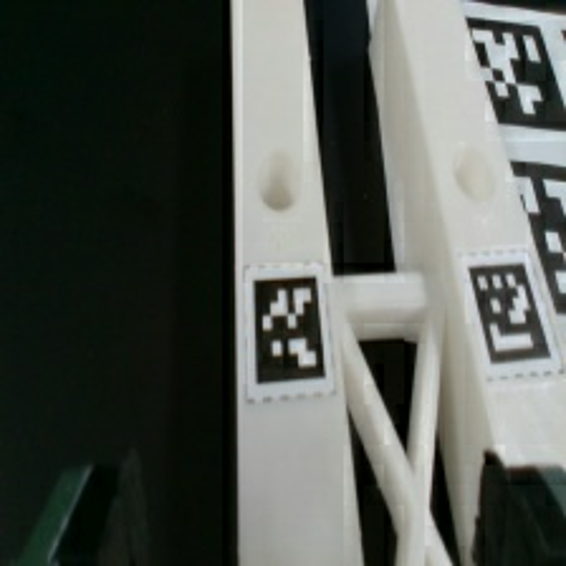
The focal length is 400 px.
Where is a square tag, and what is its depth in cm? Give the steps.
Location: (286, 332)
Edge pixels: (246, 333), (327, 333)
Size in the image = 327 - 246 = 81 px
True size ≈ 2.3 cm
Distance from the camera = focal length · true size / size in the image = 400 · 2.3 / 81 = 11.4 cm
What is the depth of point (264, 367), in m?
0.108
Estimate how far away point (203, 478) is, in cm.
13.1
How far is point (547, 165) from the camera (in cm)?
19.3
